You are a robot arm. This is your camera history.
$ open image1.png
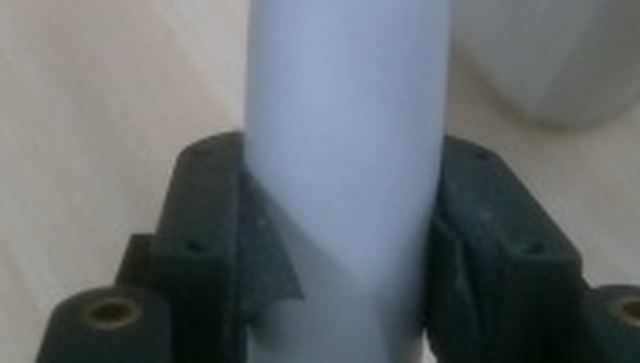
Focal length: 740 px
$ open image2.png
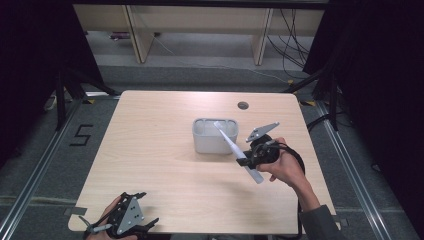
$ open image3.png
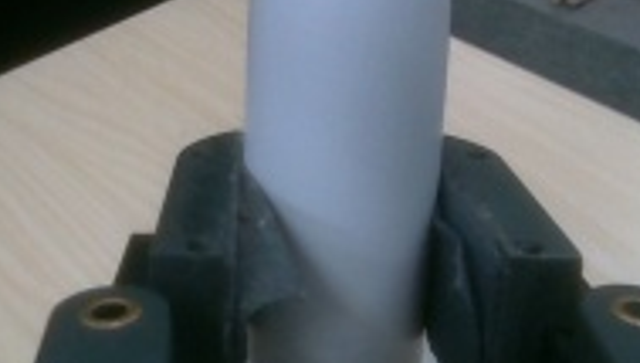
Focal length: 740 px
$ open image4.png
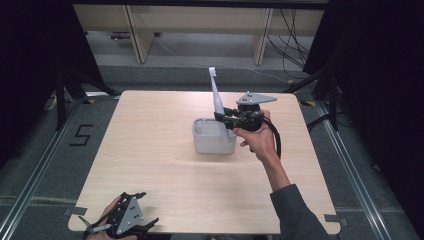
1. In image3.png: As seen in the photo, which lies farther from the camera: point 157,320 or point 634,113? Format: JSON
{"result": "point 634,113"}
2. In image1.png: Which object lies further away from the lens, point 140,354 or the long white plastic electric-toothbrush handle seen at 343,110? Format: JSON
{"result": "long white plastic electric-toothbrush handle seen at 343,110"}
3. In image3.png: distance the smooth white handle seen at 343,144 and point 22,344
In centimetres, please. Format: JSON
{"result_cm": 31.3}
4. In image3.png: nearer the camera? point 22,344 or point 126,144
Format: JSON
{"result": "point 22,344"}
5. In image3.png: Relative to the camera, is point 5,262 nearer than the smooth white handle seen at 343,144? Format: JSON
{"result": false}
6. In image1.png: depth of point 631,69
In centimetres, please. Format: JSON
{"result_cm": 20.3}
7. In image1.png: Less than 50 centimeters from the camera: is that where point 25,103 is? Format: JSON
{"result": true}
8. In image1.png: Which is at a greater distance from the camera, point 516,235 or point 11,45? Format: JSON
{"result": "point 11,45"}
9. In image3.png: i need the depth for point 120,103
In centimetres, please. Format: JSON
{"result_cm": 48.8}
